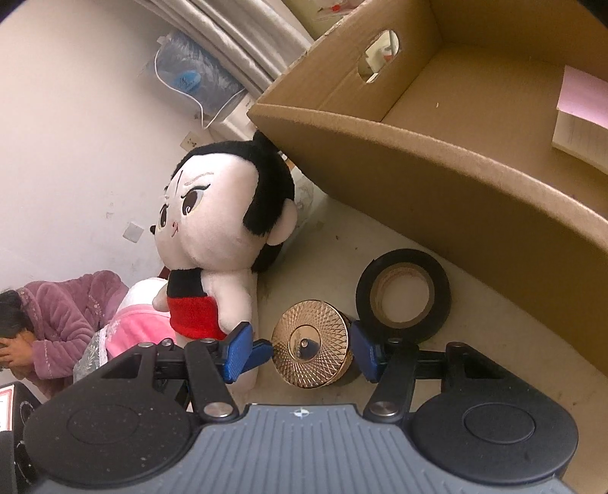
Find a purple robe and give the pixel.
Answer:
(57, 327)

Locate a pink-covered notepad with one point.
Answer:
(581, 110)

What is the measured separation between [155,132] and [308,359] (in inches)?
49.50

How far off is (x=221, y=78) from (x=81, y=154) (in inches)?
26.46

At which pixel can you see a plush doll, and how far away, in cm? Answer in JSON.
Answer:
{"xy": [220, 243], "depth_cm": 19.9}

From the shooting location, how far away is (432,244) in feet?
0.587

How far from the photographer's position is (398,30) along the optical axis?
0.207 m

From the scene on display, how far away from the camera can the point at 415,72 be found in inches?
9.86

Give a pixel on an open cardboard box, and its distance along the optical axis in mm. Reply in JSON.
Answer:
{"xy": [437, 160], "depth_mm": 88}

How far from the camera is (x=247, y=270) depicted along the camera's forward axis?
224 millimetres

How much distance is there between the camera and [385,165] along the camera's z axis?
0.122 m

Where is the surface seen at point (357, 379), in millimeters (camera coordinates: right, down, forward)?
(38, 84, 185)

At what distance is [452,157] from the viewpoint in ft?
0.277

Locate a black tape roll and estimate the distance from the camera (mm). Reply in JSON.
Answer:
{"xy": [404, 296], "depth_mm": 186}

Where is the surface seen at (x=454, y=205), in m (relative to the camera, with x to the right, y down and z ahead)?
(0.063, -0.023, 0.106)

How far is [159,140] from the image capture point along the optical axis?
3.487ft

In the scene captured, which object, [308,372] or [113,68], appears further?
[113,68]

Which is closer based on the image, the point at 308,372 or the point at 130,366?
the point at 130,366

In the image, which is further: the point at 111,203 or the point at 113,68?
the point at 111,203

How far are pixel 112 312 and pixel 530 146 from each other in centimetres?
117.5

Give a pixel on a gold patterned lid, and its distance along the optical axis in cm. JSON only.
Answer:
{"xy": [311, 344], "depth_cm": 14.1}

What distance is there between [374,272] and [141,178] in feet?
4.127

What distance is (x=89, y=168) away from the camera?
923mm
